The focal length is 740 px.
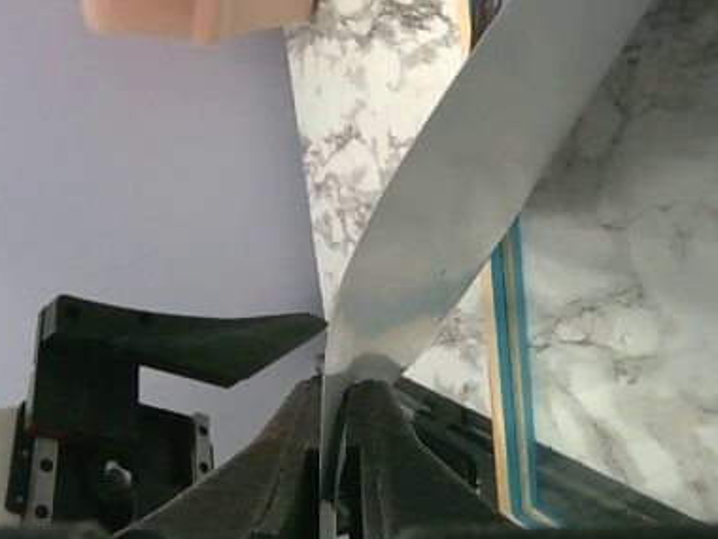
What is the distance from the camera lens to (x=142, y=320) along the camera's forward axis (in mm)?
346

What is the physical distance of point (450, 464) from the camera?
23.77 inches

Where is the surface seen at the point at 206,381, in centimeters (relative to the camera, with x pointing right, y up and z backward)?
(-7.6, -5.6, -37.1)

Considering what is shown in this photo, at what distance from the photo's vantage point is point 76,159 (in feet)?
2.679

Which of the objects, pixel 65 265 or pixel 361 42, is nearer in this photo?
pixel 361 42

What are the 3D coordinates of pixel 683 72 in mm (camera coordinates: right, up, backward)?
(144, 87, -328)

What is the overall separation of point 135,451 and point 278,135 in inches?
23.79

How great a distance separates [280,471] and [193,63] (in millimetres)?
825

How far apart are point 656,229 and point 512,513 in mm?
239

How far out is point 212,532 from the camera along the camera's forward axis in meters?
0.072

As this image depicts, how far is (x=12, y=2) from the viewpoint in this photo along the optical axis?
78.2 centimetres

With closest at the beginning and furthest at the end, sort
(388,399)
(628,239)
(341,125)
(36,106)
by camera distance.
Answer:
(388,399)
(628,239)
(341,125)
(36,106)

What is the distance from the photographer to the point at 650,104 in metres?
0.349

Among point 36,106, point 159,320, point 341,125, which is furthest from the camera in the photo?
point 36,106

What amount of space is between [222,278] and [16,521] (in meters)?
0.596

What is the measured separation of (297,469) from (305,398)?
30 mm

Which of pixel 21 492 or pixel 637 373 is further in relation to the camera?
pixel 637 373

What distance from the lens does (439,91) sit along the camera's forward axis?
1.763 feet

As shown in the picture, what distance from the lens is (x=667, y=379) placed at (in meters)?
0.367

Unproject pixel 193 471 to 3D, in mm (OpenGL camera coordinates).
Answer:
(-82, -100, -366)

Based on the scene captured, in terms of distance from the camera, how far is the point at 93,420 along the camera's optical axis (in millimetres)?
329

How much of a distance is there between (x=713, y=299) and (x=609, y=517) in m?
0.166

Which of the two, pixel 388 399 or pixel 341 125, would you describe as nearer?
pixel 388 399
